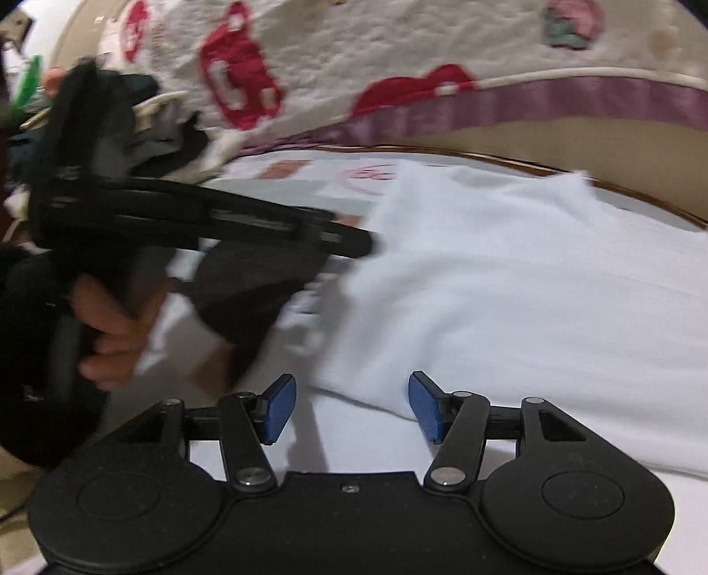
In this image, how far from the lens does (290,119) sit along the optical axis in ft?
1.512

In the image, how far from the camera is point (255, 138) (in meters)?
0.529

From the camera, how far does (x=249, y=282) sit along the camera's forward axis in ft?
0.822

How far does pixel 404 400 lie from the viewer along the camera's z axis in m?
0.151

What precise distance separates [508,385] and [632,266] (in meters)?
0.148

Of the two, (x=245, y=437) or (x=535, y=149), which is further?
(x=535, y=149)

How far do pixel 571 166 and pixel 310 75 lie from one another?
1.203 ft

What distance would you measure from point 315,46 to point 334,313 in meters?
0.393

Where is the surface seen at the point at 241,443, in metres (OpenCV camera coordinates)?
(-0.025, 0.031, 0.068)

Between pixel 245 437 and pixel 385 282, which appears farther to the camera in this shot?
pixel 385 282

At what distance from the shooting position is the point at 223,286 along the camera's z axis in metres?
0.258

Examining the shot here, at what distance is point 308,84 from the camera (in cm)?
39.8

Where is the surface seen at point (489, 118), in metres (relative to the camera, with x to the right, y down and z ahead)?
(0.157, -0.214, 0.305)

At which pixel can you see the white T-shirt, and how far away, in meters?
[508,283], 0.180 meters

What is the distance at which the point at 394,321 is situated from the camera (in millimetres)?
179

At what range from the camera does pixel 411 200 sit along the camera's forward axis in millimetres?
246

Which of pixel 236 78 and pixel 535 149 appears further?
pixel 236 78

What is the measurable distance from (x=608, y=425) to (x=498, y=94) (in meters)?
0.333
